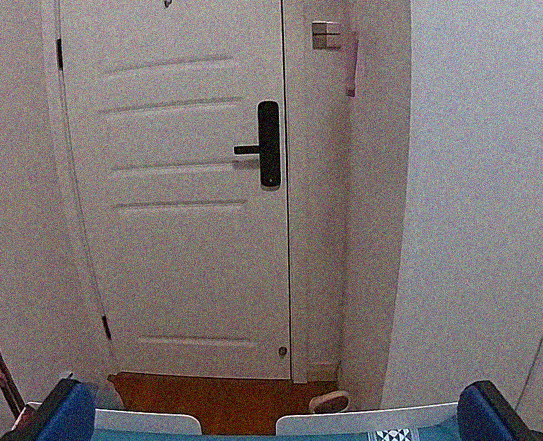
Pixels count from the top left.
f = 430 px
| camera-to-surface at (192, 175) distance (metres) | 1.45 |
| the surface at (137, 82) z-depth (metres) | 1.34 |
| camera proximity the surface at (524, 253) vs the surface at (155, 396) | surface at (524, 253) |
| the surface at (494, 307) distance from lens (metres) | 0.62 |
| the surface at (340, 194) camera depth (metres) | 1.45 |
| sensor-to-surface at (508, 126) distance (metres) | 0.51 |
